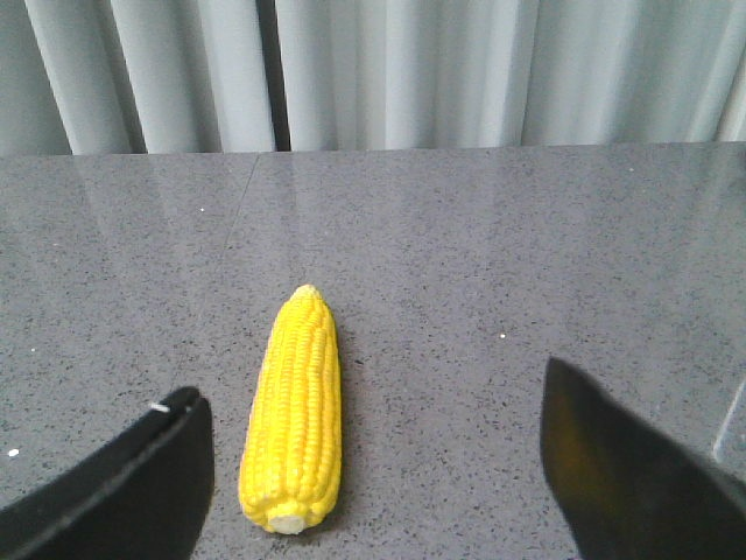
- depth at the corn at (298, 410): 30 cm
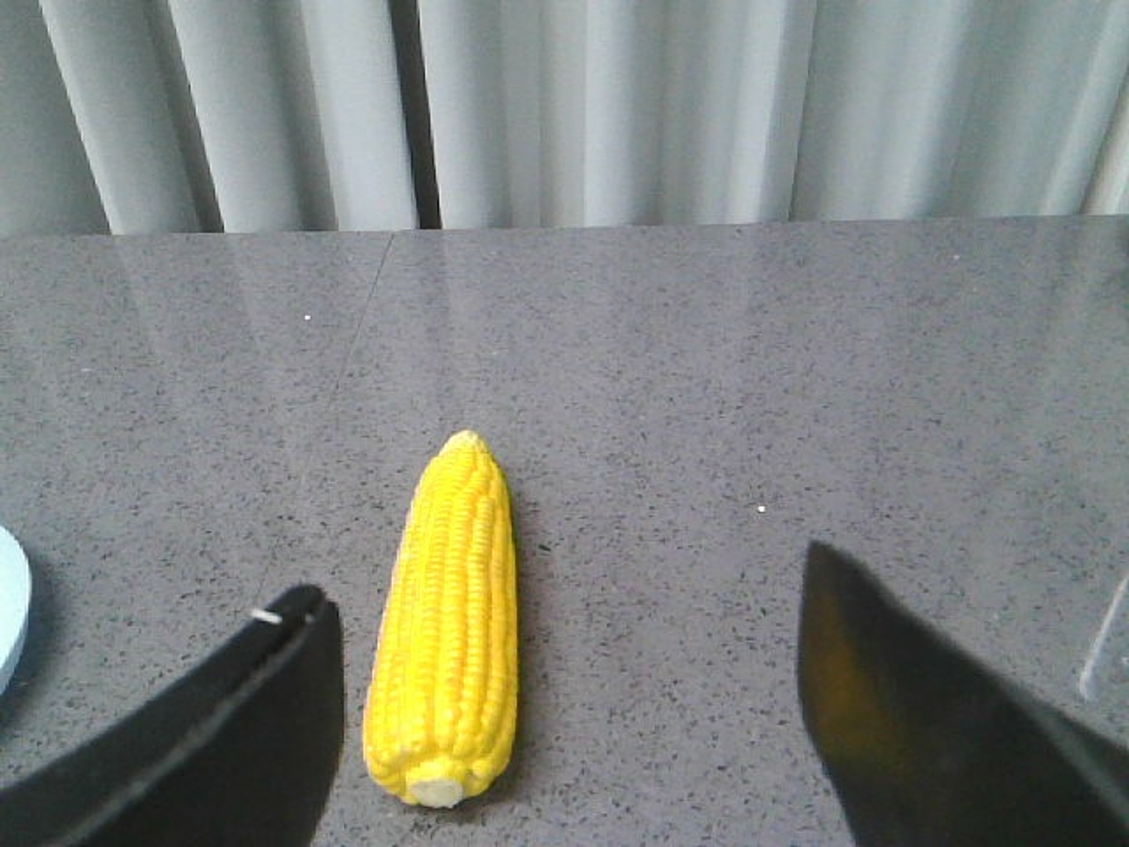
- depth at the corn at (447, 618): 30 cm
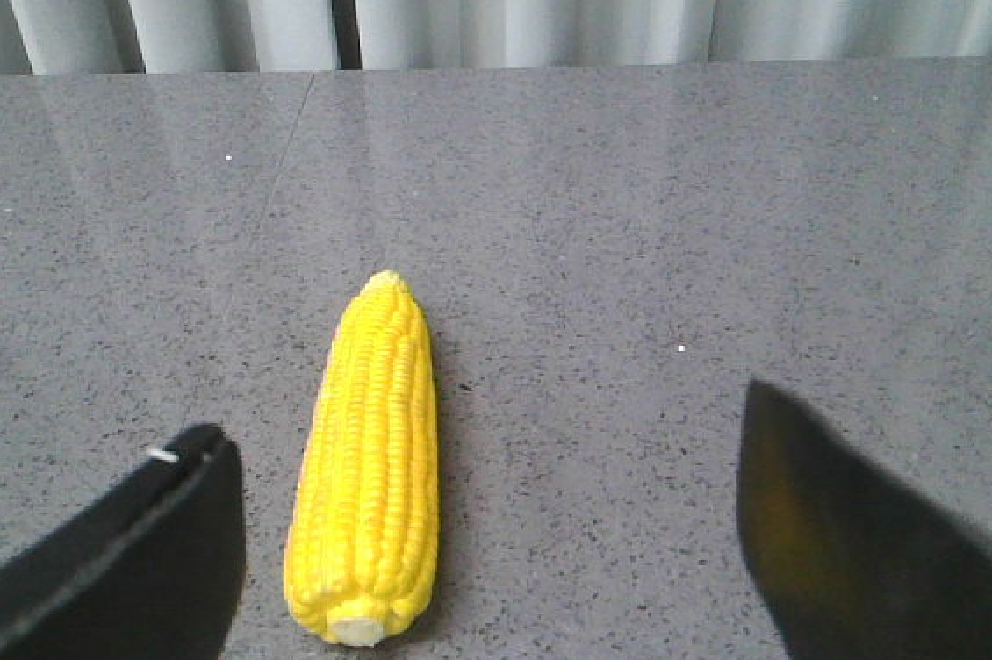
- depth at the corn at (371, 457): 30 cm
